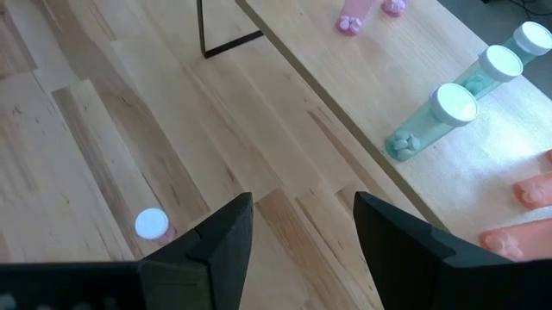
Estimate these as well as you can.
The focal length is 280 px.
1. How much does the wrist need to advance for the fingertips to be even with the pink bottle seen at (533, 189)?
A) 0.20 metres
B) 0.06 metres
C) 0.09 metres
D) 0.13 metres
C
2. The white cap seen at (453, 102), left of the hand or right of it?
A) left
B) right
B
3. remaining gripper advance to the white cap seen at (453, 102)?
A) 0.03 metres
B) 0.06 metres
C) 0.02 metres
D) 0.11 metres
B
4. State whether the pink bottle seen at (533, 189) appears left or right of the gripper.
A) left
B) right
B
5. Which direction, up or down in its own view, must the hand go to point right at the white cap seen at (453, 102)?
A) up
B) down
A
